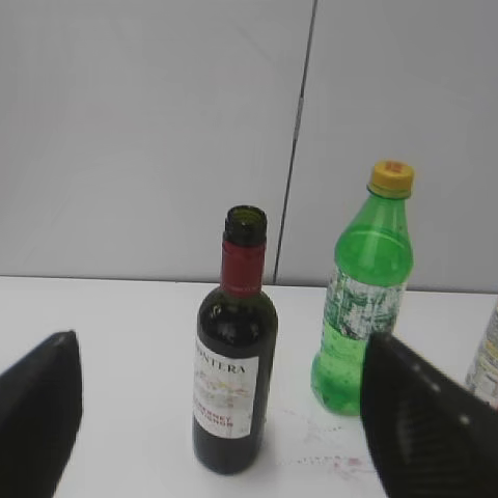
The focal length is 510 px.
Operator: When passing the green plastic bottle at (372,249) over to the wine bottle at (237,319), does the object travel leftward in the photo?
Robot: Yes.
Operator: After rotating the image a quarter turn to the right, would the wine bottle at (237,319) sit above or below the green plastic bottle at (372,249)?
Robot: Above.
